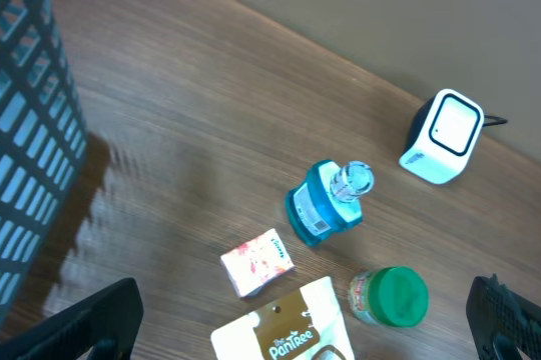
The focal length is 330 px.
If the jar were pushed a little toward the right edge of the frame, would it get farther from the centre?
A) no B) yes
B
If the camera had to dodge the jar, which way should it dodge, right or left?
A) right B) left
B
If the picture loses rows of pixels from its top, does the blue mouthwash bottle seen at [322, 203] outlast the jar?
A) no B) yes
A
